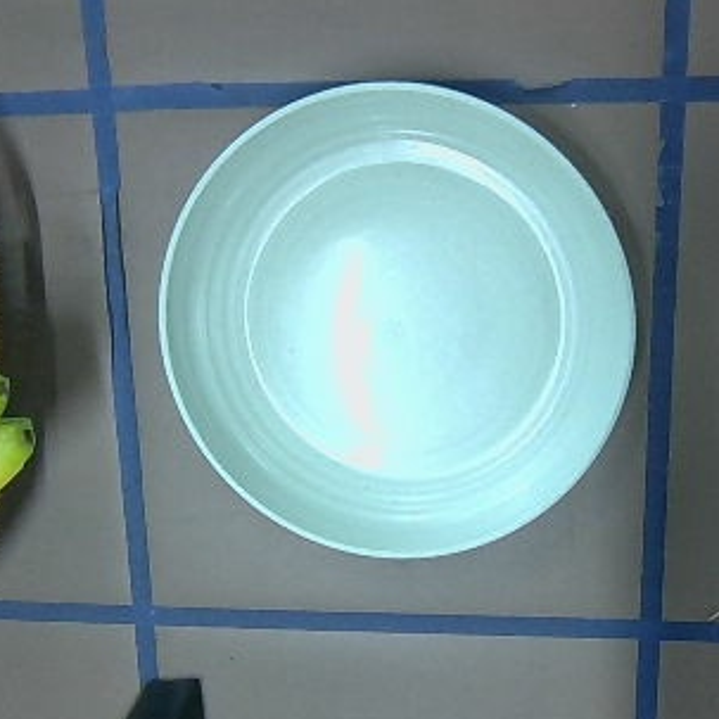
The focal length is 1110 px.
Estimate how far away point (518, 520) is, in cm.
47.6
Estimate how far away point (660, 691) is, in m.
0.52
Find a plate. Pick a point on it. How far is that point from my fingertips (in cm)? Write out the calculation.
Where the fingertips would meet: pixel (538, 697), depth ~ 15.9 cm
Plate: pixel (399, 300), depth ~ 47.4 cm
Ahead = object depth - fingertip depth = 47.4 - 15.9 = 31.5 cm
Right of the fingertips ~ -3.7 cm
Down from the fingertips ~ -9.3 cm
Distance = sqrt(ahead**2 + right**2 + down**2) = sqrt(31.5**2 + (-3.7)**2 + (-9.3)**2) = 33.1 cm
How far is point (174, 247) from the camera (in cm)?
45.8
